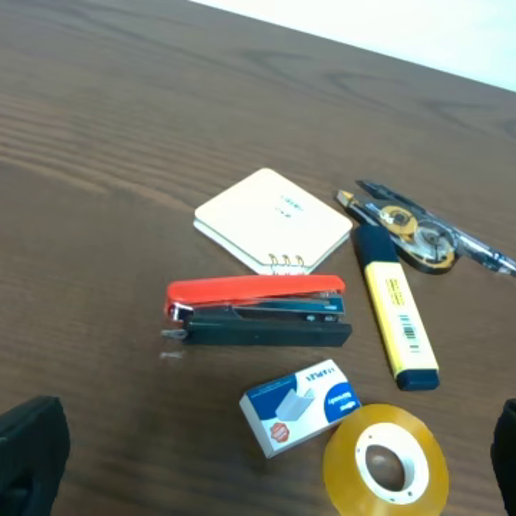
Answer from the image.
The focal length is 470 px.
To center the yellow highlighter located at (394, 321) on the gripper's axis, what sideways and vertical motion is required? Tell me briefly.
The gripper should go 6.8 cm right and 7.9 cm down.
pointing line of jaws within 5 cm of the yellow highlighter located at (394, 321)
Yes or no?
no
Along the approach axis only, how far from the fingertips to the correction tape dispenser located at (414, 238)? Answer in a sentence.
Depth-wise, along the approach, the correction tape dispenser located at (414, 238) lies in front of the fingers by 23.1 cm.
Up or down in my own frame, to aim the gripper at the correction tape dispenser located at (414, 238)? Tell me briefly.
The gripper should go down.
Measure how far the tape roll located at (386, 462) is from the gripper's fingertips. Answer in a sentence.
The gap between the jaw tips and the tape roll located at (386, 462) is about 14.7 cm.
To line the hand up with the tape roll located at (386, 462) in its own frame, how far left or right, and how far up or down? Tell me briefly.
Move the gripper 5.2 cm right and 11.0 cm down.
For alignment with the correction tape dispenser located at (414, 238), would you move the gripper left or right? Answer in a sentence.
Relative to my fingers, the correction tape dispenser located at (414, 238) is on my right.
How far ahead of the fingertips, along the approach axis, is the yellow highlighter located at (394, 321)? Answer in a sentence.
In the gripper's forward direction, the gap from the tips to the yellow highlighter located at (394, 321) measures 15.5 cm.
